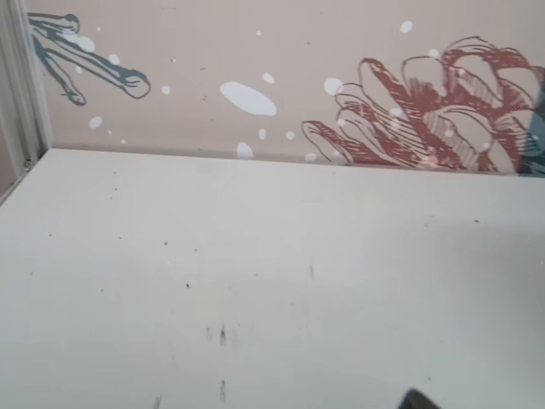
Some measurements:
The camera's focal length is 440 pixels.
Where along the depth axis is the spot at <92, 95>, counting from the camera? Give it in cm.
48.5
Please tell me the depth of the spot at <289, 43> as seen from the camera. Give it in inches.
18.0
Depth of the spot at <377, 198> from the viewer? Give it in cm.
44.1
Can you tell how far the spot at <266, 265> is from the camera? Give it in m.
0.360
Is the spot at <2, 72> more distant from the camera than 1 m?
No.
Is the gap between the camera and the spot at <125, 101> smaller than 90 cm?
Yes.
